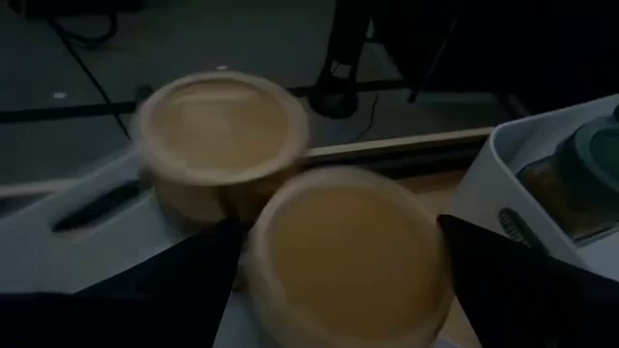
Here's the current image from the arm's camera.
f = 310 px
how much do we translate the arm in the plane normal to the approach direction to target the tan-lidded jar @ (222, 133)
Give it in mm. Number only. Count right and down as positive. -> -41, -32
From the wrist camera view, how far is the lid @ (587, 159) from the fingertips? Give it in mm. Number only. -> 112
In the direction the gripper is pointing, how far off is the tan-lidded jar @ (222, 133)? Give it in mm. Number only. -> 9
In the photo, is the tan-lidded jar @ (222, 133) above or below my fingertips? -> above
